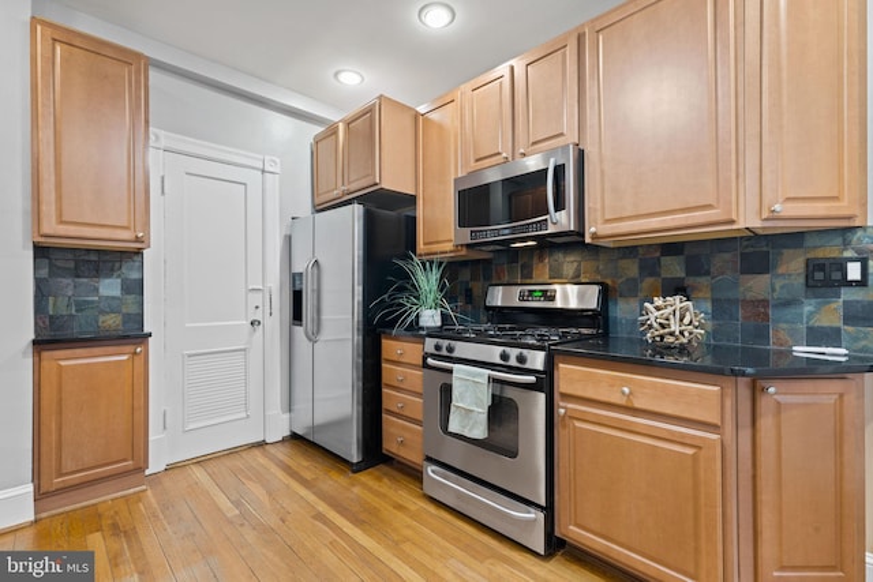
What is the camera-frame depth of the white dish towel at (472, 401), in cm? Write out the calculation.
Edges: (473, 366), (467, 437)
Physical size parallel to the image plane ≈ 34.1 cm
Apparent size = √((473 − 467)² + (437 − 366)²) = 71 px
Focal length ≈ 430 px
Distance = focal length × physical size / apparent size = 430 × 34.1 / 71 = 206.5 cm
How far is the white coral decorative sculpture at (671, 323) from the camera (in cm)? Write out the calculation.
Edges: (637, 320), (704, 320)
Physical size parallel to the image plane ≈ 27.5 cm
Apparent size = 704 − 637 = 67 px
Distance = focal length × physical size / apparent size = 430 × 27.5 / 67 = 176.5 cm
